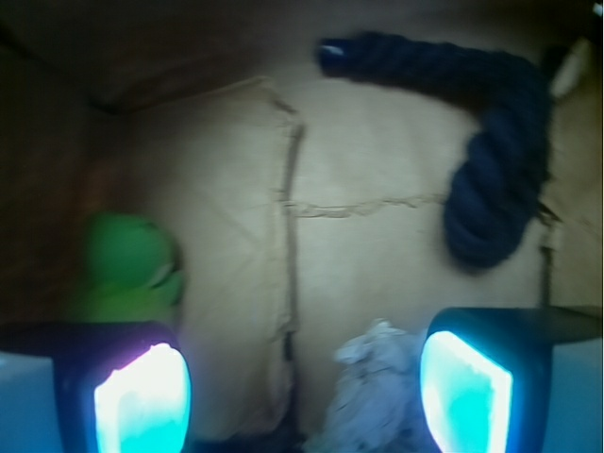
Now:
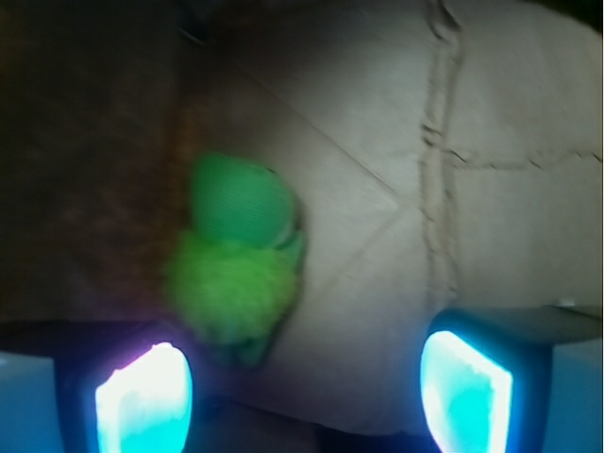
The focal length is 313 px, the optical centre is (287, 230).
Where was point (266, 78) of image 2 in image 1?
[156, 147]
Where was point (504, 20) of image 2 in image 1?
[334, 101]
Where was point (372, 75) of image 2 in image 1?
[236, 146]
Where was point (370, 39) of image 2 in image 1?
[235, 118]
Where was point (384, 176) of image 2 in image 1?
[244, 226]
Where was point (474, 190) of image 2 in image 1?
[309, 234]
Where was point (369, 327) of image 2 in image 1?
[233, 351]
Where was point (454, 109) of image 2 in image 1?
[295, 172]
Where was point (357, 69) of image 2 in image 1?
[225, 141]
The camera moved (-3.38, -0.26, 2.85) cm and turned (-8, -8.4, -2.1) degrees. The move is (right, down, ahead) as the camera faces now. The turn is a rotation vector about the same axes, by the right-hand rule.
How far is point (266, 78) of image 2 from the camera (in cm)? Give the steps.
Same point in image 1: (156, 147)
Lens distortion: small
Corrected for the turn = (156, 147) rotated by (8, 8.4, 2.1) degrees = (206, 99)
Shift in x = 206 − 266 = -60 px
Pixels from centre = 206 − 287 = -81 px
Depth = (focal length × move right − pixels from centre × move ahead) / shift = (313 × (-3.38) − (-81) × 2.85) / (-60) = (-1057.94 − (-230.85)) / (-60) = -827.09 / (-60) = 13.8 cm
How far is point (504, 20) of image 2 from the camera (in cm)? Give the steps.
Same point in image 1: (334, 101)
Lens distortion: too large to triangulate
Depth ≈ 10.3 cm
